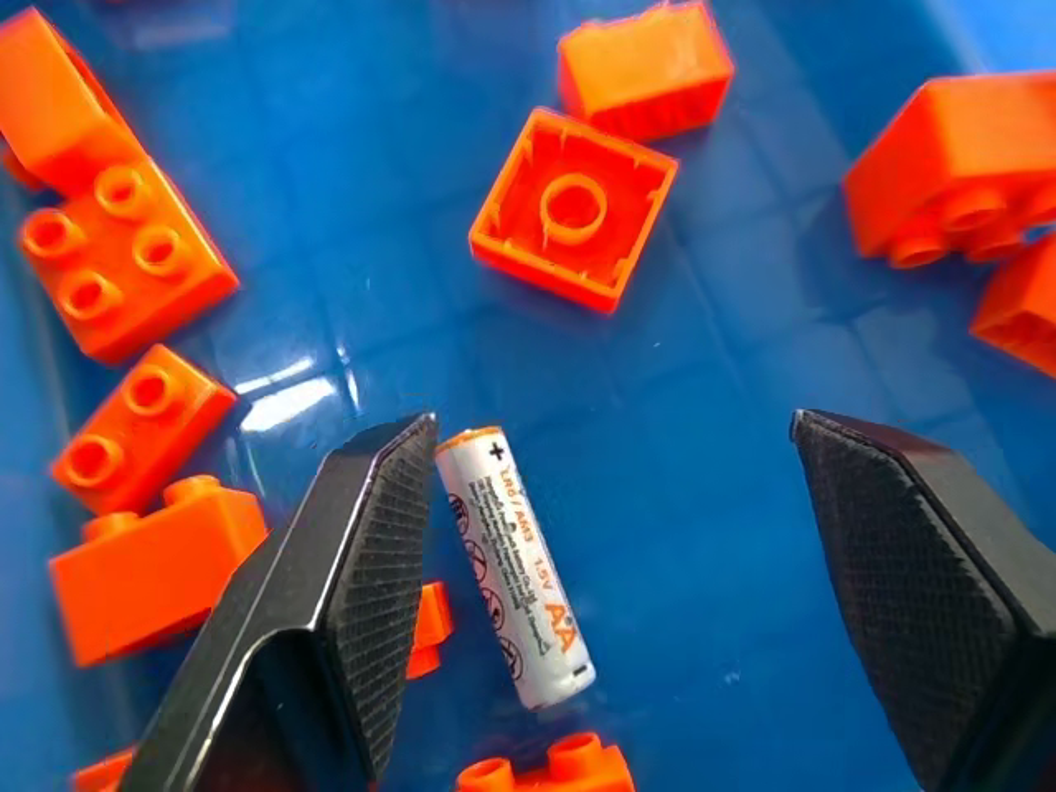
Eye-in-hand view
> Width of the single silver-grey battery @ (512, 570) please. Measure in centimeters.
1.4 centimeters
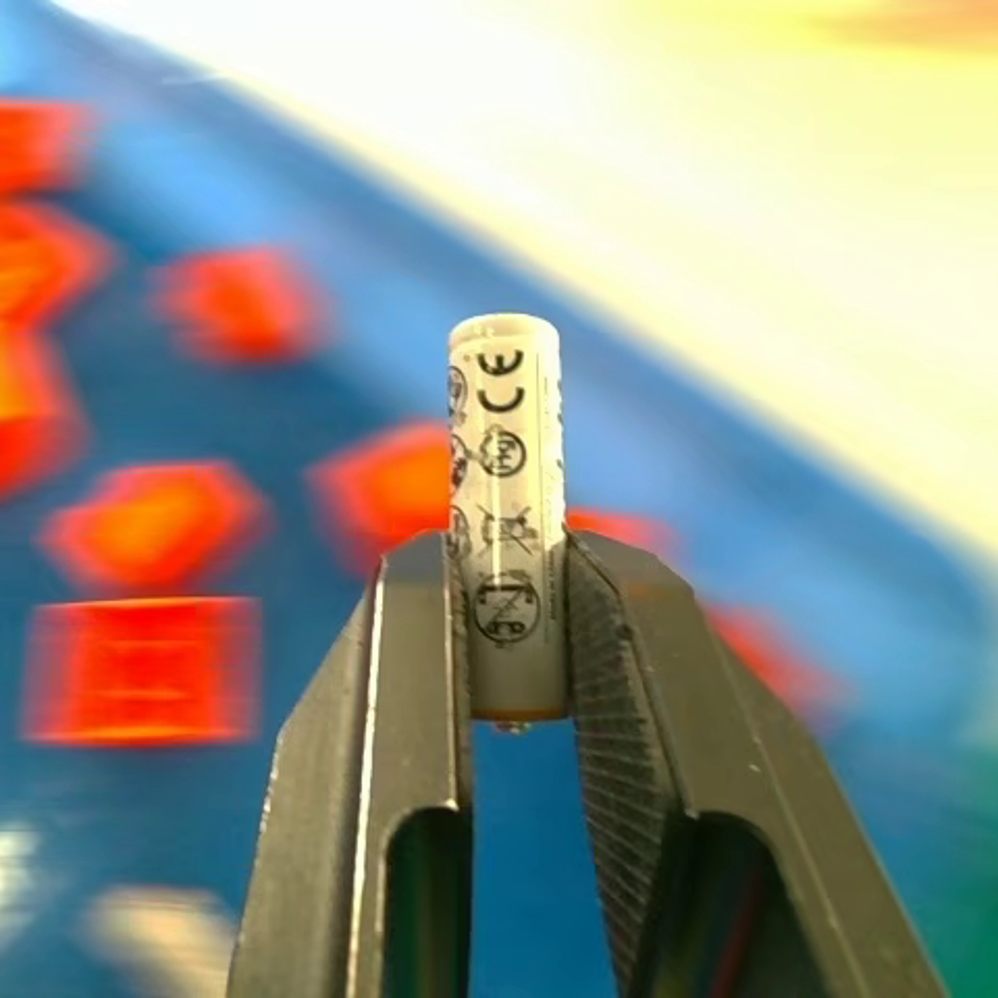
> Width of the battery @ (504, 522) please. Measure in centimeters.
1.3 centimeters
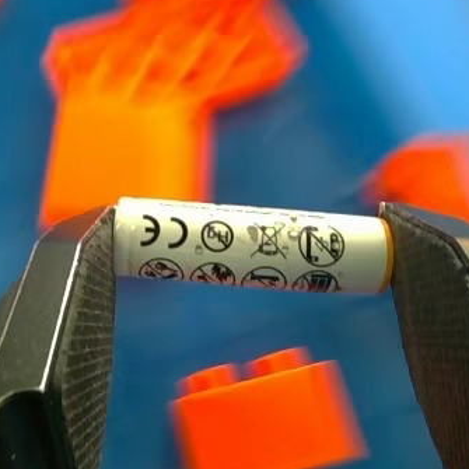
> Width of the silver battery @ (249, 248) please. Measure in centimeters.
1.3 centimeters
